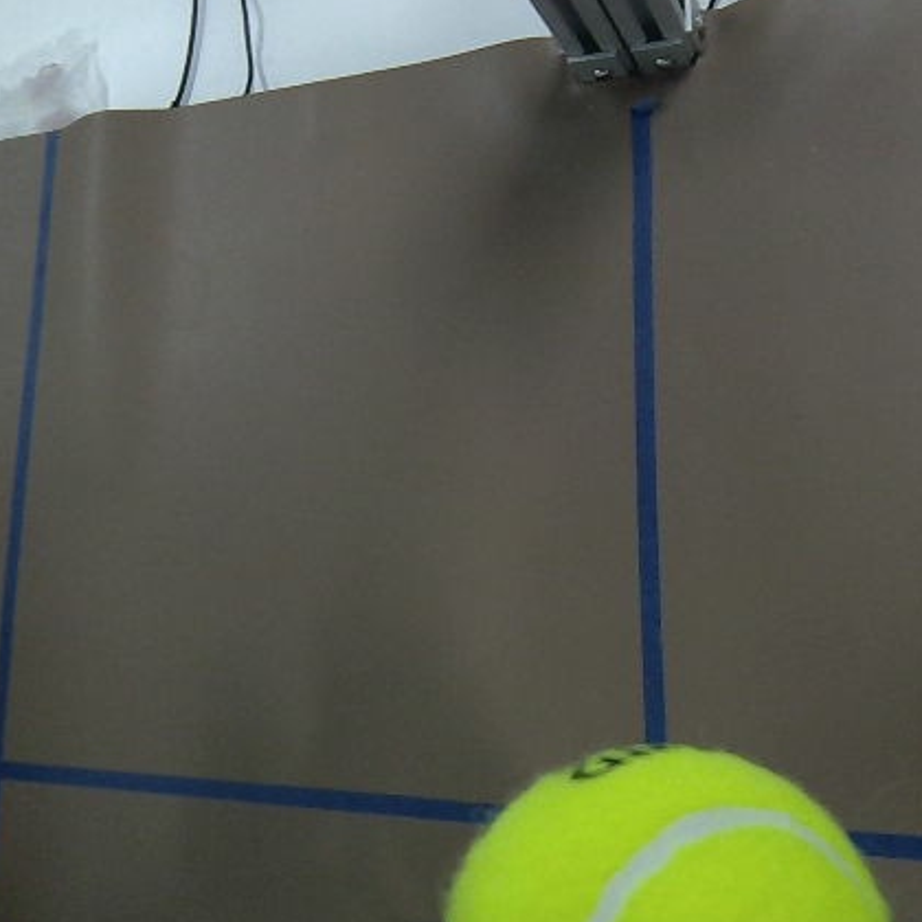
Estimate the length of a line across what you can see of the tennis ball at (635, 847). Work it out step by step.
True span ~ 5.3 cm
Edges: (473, 847), (855, 847)
Span in the image = 855 - 473 = 382 px
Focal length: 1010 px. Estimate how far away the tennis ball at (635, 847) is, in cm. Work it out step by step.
Distance = focal length * true span / span in the image = 1010 * 5.3 / 382 = 14.0 cm
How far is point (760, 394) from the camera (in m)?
0.478
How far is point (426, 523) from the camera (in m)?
0.524
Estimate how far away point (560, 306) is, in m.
0.519
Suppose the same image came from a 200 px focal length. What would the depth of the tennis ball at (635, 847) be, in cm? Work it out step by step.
Distance = focal length * true span / span in the image = 200 * 5.3 / 382 = 2.8 cm
